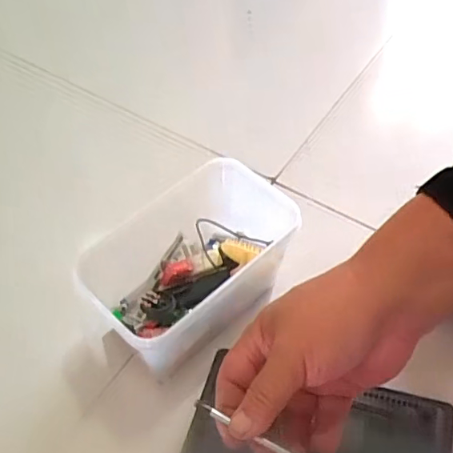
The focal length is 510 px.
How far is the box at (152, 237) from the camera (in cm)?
62.2
